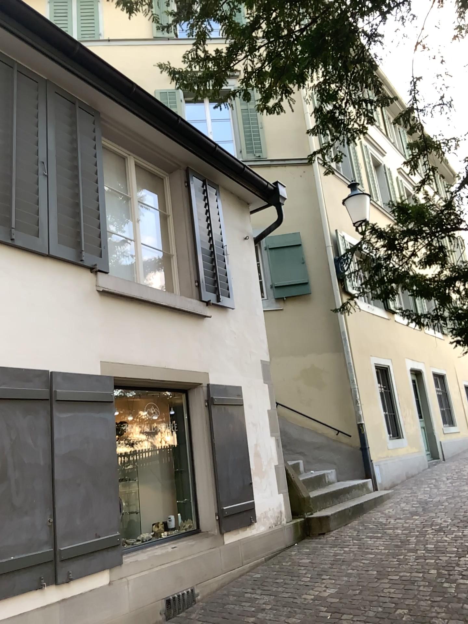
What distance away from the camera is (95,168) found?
479 centimetres

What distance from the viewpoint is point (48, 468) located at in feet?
11.9

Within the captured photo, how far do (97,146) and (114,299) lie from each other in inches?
58.3

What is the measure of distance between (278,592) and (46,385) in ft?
8.69

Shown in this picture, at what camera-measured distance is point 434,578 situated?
4.41 metres

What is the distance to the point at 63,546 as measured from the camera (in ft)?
11.7

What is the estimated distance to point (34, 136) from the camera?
4.24 metres

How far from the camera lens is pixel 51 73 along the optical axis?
445 centimetres

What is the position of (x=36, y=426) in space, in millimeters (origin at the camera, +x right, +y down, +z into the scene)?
(-1369, 803, 3613)

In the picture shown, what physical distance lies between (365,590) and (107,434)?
97.3 inches

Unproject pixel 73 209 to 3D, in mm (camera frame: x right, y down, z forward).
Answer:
(-1373, -854, 4441)

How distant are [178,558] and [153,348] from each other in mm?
1850

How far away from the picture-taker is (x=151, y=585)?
4.17 metres

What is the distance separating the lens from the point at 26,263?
3928 millimetres

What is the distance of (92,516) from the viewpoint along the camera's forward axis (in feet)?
12.5

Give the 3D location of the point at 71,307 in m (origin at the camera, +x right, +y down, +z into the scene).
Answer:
(-1.32, -0.03, 4.20)
